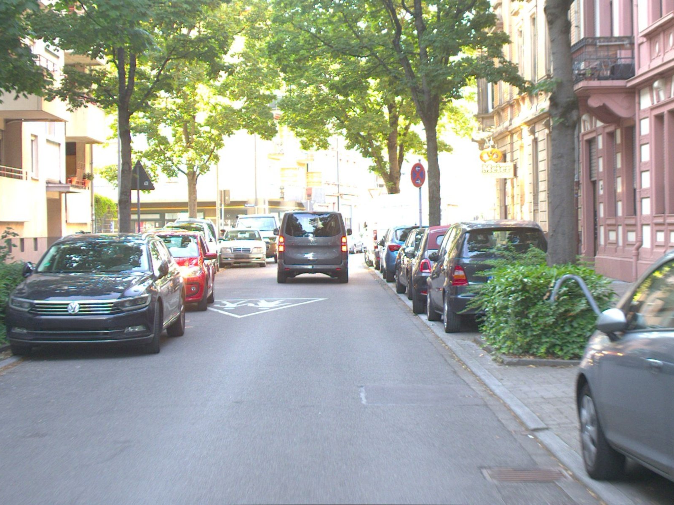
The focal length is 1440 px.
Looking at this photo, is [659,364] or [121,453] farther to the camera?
[121,453]

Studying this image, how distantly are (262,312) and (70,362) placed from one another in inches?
339

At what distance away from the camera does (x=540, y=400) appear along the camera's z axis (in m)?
13.2

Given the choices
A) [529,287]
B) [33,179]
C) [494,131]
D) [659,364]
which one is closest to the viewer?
[659,364]

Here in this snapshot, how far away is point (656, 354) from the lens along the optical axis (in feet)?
24.4

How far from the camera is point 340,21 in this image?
35.8 m

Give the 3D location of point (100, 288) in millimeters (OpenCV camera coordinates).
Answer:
(-2830, 432, 17258)

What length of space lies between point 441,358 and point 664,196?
12033mm

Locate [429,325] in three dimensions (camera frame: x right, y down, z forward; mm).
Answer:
(1483, 1160, 23085)

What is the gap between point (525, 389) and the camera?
45.8 ft

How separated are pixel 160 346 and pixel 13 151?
2468 centimetres

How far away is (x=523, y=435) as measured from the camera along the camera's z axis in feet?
36.8

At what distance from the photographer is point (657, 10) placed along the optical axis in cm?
2849

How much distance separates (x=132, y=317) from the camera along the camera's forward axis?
17.2 metres

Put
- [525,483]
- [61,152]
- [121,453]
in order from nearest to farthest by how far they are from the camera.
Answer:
[525,483], [121,453], [61,152]

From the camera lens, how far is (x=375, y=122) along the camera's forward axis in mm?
50647

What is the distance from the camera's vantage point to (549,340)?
15.7 metres

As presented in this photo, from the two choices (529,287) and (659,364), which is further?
(529,287)

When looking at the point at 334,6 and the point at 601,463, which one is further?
the point at 334,6

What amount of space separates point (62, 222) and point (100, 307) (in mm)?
30321

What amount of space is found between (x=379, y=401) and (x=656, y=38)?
55.6 ft

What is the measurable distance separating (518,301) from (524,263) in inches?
74.6

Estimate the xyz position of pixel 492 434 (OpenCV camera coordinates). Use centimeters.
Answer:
(120, 140, 1112)
